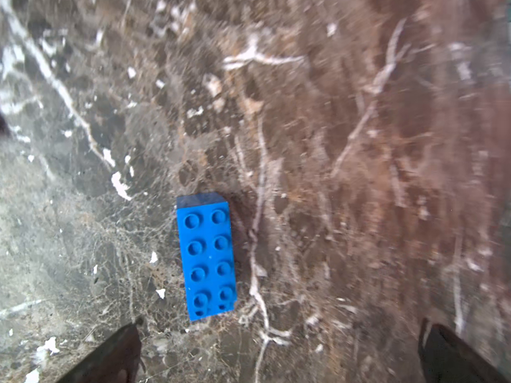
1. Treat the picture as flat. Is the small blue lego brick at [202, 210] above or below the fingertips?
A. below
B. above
B
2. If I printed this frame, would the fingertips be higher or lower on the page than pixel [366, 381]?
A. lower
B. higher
B
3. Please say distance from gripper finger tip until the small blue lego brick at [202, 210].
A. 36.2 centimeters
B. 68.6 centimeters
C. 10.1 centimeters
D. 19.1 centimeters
C
